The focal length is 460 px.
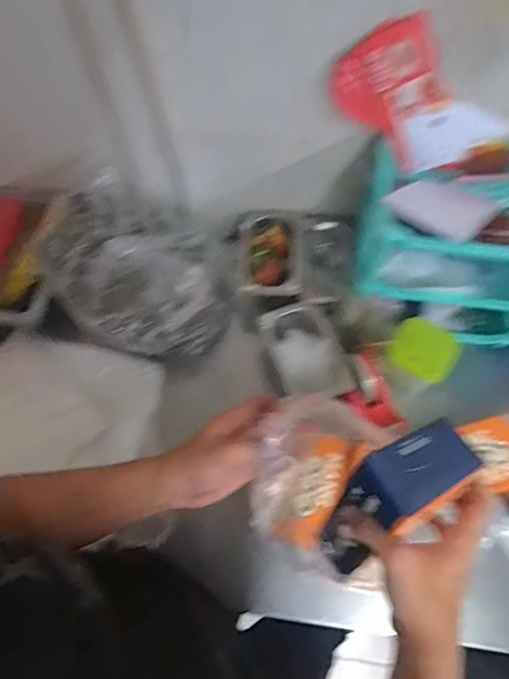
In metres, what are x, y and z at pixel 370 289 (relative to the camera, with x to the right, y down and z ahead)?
(0.179, -0.077, 0.708)

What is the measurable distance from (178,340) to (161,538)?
327mm

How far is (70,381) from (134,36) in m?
0.54

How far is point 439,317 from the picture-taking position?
34.27 inches

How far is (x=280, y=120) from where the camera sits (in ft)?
2.33

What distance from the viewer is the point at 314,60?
0.60 meters

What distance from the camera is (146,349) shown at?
0.80 m

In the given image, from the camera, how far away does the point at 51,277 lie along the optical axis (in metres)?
0.80

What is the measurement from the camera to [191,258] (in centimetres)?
74.7

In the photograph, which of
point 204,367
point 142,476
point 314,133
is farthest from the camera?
point 204,367

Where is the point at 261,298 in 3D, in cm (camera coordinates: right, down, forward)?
(1.3, -7.5, 85.2)

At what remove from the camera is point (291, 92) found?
2.162ft

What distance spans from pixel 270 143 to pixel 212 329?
1.116ft

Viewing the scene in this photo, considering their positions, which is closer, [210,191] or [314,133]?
[314,133]

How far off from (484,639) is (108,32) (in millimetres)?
955

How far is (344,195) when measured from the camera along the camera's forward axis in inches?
31.82

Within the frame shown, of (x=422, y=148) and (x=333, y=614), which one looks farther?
(x=333, y=614)

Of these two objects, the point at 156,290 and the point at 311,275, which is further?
the point at 311,275

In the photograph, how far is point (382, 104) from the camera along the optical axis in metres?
0.61

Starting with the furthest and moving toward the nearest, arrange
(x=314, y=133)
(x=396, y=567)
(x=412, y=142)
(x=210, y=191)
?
(x=210, y=191) → (x=314, y=133) → (x=412, y=142) → (x=396, y=567)

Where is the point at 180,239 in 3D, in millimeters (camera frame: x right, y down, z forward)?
(-119, -163, 745)

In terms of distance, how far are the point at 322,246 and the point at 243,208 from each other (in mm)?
168

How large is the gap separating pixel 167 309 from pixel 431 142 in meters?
0.46
